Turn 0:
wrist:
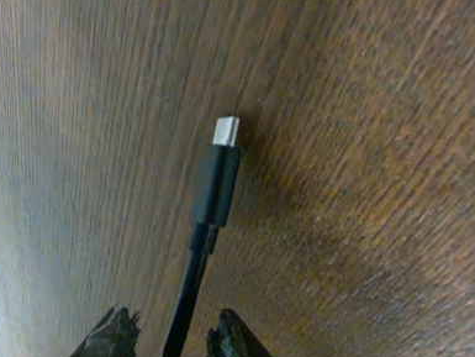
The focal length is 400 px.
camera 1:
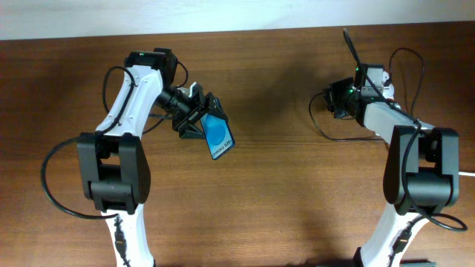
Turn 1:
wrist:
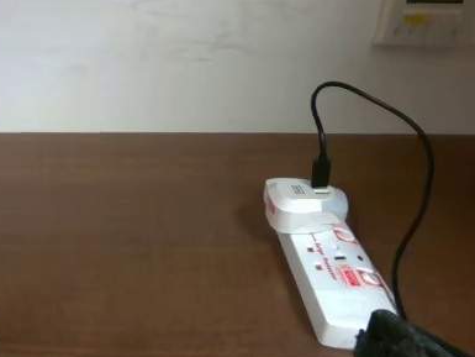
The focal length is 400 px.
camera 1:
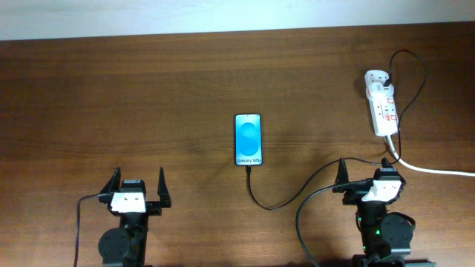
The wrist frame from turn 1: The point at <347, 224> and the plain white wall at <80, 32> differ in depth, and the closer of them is the point at <347, 224>.
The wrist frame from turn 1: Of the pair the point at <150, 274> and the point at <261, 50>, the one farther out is the point at <261, 50>.
